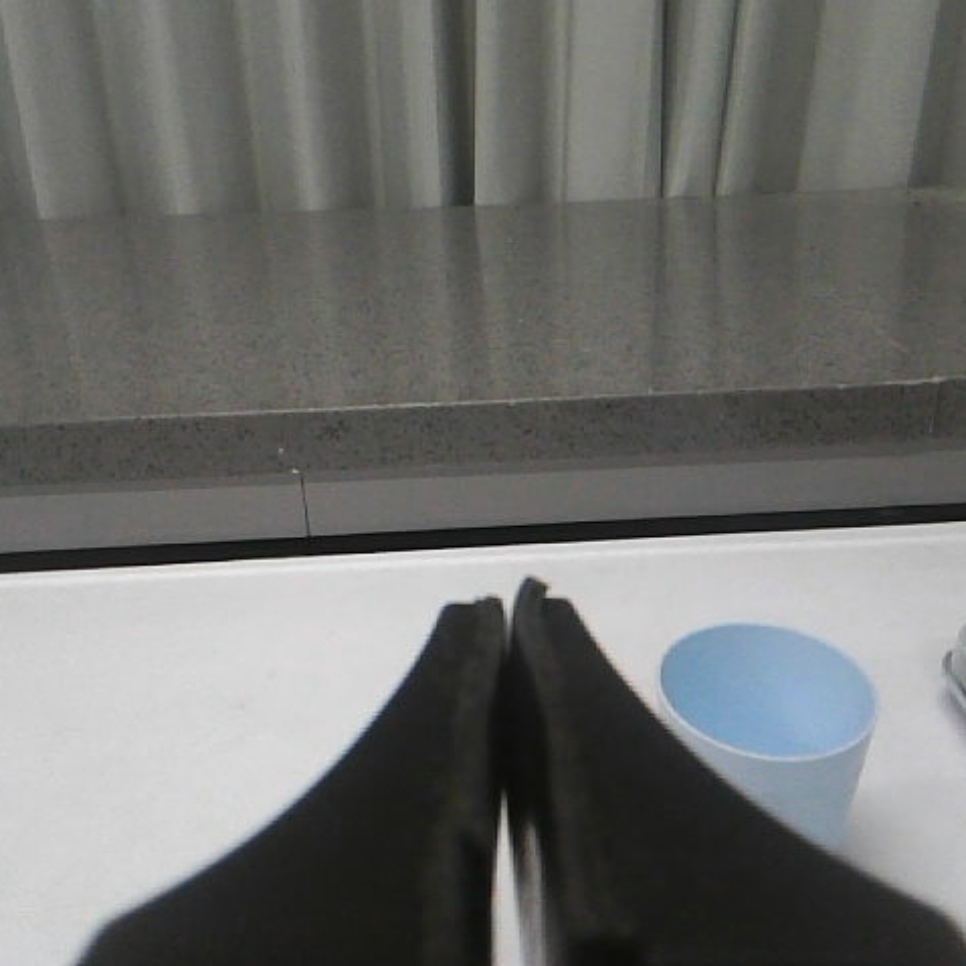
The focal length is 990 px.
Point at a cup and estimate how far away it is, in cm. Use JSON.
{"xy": [766, 702], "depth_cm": 39.2}
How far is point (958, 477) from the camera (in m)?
0.621
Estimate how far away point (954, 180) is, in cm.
121.1
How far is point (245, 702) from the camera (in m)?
0.478
